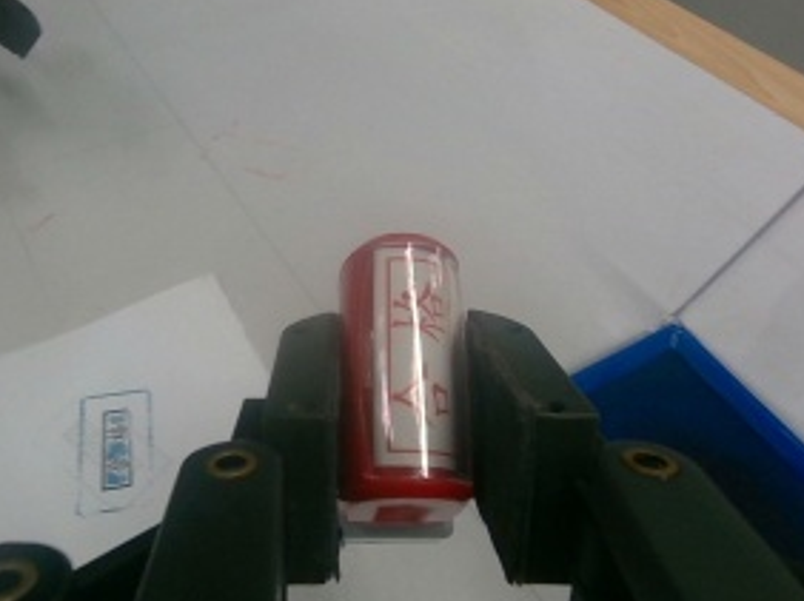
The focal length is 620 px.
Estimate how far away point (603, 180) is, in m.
0.307
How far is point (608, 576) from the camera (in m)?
0.068
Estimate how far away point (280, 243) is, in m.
0.270
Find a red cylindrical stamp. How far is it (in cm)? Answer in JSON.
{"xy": [403, 465], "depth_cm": 8.5}
